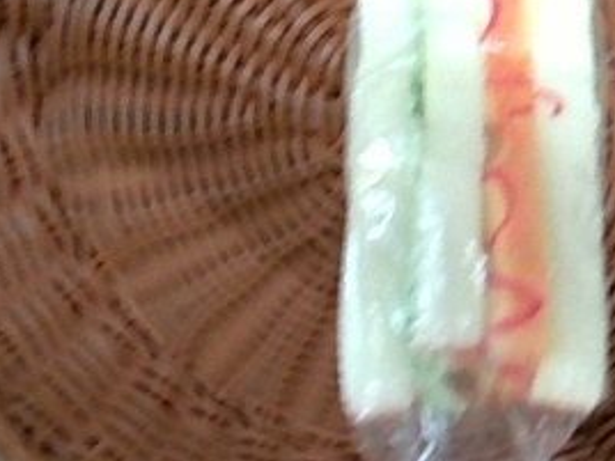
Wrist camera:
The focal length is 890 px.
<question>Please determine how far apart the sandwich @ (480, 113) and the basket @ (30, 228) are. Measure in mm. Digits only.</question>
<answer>167</answer>
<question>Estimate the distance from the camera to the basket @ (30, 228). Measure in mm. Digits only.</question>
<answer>289</answer>
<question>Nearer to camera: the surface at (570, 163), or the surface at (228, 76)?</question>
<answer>surface at (570, 163)</answer>
